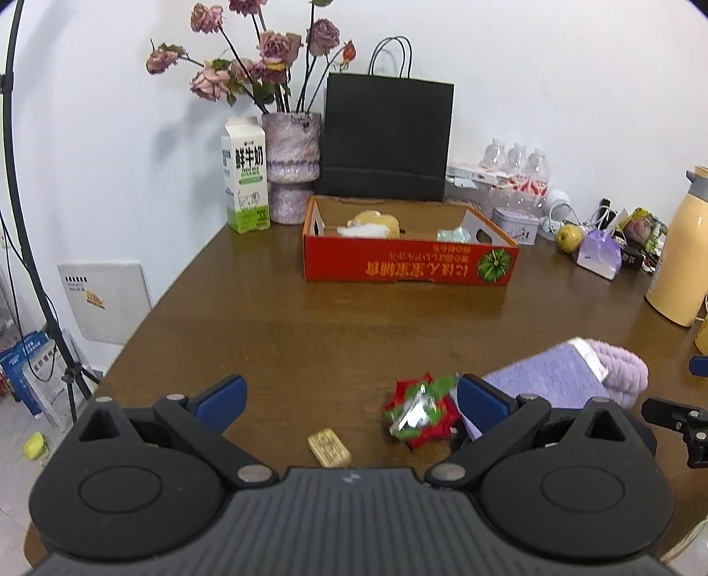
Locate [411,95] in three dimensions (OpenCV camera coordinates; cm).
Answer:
(11.7, -39.1, 55.6)

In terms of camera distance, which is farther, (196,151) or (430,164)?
(196,151)

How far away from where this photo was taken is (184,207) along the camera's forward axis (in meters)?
0.776

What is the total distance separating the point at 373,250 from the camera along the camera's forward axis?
1.482 feet

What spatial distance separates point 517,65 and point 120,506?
3.042 ft

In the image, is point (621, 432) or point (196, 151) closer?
point (621, 432)

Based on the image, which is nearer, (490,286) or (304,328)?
(304,328)

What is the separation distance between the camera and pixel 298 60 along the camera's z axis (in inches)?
23.71

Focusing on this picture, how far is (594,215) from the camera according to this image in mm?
774

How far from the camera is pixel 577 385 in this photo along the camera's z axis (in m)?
0.239

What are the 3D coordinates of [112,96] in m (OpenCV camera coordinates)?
(-0.654, -0.542, 0.594)

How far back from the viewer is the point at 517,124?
26.31 inches

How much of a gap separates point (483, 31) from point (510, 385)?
781 mm

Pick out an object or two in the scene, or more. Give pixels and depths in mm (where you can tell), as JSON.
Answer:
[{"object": "purple cloth", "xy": [549, 377], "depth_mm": 256}, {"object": "apple", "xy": [569, 237], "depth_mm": 635}, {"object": "pale green packet", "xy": [454, 234]}, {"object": "small tan block", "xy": [330, 448], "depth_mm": 231}, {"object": "black paper bag", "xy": [387, 138], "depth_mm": 603}, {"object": "red cardboard box", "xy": [409, 264], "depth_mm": 467}]

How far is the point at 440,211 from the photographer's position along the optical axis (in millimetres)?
656

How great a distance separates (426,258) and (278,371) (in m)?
0.265

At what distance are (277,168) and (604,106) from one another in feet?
2.958

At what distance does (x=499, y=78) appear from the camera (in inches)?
24.06
